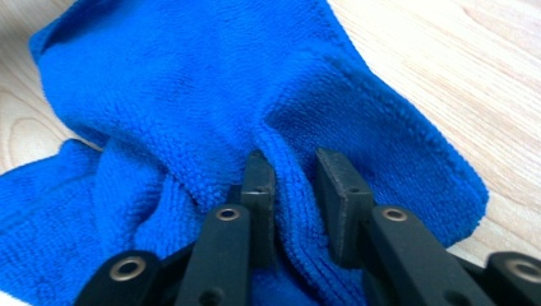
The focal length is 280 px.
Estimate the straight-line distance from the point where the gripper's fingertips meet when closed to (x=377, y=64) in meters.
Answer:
0.084

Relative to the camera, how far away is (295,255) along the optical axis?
0.079 meters

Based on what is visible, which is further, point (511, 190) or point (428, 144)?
point (511, 190)

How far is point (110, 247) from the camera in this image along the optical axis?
3.33 inches

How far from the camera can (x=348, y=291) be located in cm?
7.4

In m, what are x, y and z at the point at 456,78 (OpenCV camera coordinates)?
(0.098, -0.039, 0.144)

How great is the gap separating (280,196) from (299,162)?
0.058 feet

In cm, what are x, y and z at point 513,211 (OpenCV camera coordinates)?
(9.9, 2.4, 11.2)

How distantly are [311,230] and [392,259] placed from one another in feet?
0.097

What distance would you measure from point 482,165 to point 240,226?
0.385 feet

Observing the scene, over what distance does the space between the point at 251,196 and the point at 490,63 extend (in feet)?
0.513

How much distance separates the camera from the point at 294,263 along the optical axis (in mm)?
79

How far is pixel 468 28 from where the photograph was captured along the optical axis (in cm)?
16.0

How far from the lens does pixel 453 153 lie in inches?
3.24

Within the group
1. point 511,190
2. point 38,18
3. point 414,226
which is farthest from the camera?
point 38,18

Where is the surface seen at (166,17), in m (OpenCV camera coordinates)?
(-0.061, -0.080, 0.163)

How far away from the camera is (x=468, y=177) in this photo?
82 mm

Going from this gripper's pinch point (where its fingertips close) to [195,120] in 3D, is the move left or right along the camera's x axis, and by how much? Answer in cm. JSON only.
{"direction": "left", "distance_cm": 3.8}

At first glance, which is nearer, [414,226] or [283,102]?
[414,226]

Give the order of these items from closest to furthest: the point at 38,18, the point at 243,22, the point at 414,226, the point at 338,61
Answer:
the point at 414,226, the point at 338,61, the point at 243,22, the point at 38,18

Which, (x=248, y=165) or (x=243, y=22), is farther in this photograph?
(x=243, y=22)

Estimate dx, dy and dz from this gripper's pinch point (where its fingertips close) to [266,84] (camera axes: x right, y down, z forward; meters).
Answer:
(-0.011, -0.036, 0.010)

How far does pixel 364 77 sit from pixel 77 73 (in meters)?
0.126

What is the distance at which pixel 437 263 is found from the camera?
5.2 cm

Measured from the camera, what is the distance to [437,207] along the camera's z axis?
0.086 m

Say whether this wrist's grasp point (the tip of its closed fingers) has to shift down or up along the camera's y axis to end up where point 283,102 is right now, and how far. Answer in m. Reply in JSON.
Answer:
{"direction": "up", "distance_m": 0.023}

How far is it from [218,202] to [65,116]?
0.251ft
